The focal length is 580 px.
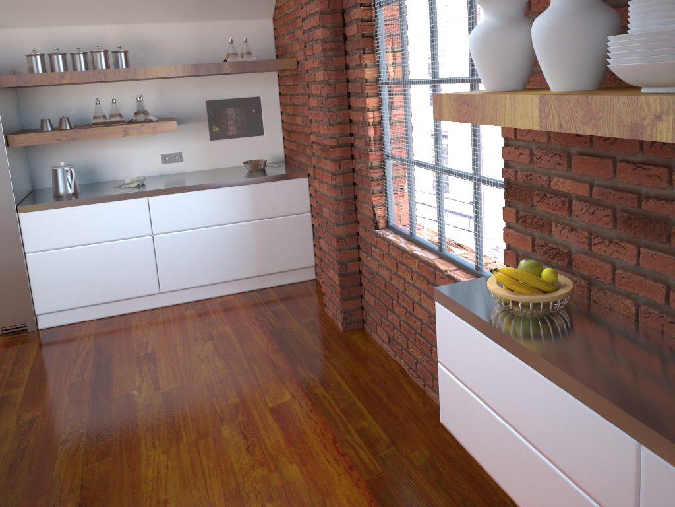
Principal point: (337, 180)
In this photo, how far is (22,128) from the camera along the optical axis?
4.31m

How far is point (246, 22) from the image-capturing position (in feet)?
15.7

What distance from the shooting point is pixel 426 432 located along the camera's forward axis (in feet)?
8.30

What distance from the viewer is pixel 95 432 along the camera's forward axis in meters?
2.71

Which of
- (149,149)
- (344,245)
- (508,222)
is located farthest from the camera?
(149,149)

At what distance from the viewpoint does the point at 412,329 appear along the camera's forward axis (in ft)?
9.64

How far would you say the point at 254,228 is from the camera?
4.33 metres

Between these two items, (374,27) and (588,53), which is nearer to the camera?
(588,53)

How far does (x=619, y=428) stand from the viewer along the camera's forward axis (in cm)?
115

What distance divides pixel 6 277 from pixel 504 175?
3364 millimetres

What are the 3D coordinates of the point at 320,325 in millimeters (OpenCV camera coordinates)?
(-112, 926, 3702)

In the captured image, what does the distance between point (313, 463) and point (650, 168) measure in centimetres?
176

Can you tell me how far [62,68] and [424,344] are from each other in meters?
3.05

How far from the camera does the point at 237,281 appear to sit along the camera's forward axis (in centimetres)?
436

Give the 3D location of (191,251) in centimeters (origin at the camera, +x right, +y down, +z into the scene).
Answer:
(-106, 51, 420)

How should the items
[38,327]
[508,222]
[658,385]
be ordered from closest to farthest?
[658,385], [508,222], [38,327]

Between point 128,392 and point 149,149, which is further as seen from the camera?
point 149,149

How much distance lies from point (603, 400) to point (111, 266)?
3.55 m

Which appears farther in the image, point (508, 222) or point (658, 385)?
point (508, 222)

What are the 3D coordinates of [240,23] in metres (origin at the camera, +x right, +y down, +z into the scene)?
(-0.80, -1.29, 4.78)

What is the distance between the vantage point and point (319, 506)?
214 centimetres

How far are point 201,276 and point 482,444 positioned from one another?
293 cm

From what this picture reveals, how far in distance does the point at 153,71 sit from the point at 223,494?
109 inches
